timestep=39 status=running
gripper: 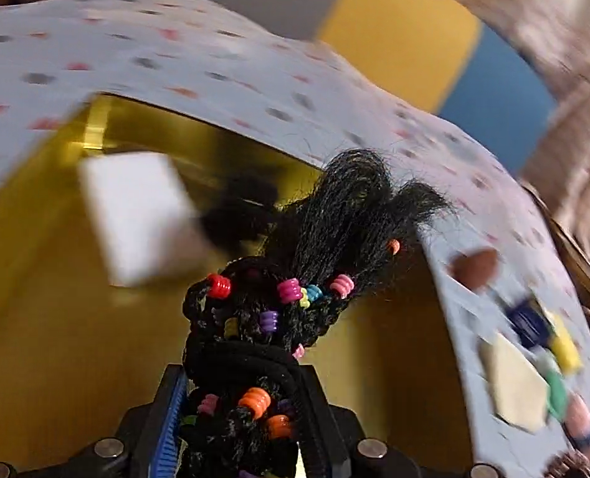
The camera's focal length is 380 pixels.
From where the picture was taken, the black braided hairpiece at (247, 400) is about 9.1 cm away.
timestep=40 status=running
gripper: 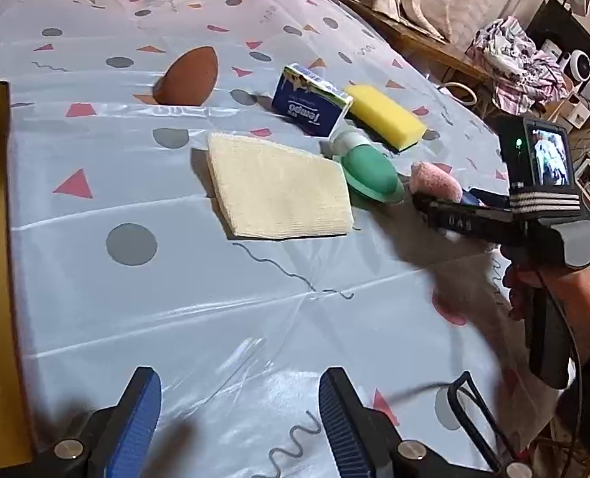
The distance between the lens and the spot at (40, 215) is 19.7 cm.
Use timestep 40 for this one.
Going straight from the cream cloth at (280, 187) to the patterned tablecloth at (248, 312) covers 10.4 cm.
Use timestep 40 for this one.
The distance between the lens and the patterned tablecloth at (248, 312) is 21.2 cm.
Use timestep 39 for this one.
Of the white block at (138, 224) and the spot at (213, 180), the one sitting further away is the spot at (213, 180).
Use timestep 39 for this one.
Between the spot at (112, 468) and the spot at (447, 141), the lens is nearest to the spot at (112, 468).
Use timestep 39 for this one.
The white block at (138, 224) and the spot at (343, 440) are 17.1 cm apart.
